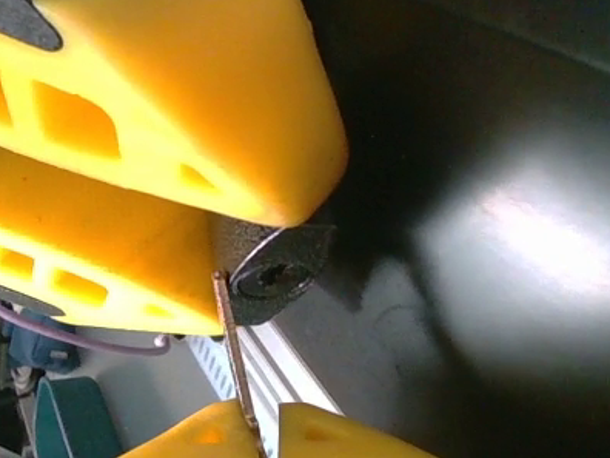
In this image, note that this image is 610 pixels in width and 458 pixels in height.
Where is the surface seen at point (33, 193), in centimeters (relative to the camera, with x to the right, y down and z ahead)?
(-4.5, -0.6, 9.7)

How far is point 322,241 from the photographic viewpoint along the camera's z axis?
8.4cm

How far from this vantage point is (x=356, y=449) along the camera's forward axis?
0.253ft

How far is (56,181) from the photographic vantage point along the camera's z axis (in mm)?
99

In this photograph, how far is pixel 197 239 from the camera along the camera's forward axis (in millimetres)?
102

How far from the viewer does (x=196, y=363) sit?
1.825ft

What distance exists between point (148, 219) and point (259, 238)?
0.096 ft

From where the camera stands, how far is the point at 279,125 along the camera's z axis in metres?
0.071

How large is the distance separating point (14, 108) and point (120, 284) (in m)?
0.037

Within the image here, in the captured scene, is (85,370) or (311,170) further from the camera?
(85,370)

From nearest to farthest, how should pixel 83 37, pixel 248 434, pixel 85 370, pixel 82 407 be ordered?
pixel 83 37 → pixel 248 434 → pixel 82 407 → pixel 85 370

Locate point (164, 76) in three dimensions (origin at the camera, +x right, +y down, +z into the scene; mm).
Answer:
(-15, -16, 60)

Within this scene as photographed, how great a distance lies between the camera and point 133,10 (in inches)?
2.27

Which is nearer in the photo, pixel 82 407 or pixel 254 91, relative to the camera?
pixel 254 91

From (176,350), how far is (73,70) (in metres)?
0.557

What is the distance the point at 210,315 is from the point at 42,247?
2.9 cm

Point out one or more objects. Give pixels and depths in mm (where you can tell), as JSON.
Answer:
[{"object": "round keyhole", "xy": [278, 275], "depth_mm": 88}, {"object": "key", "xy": [236, 353]}]

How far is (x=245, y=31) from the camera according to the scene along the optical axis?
67mm
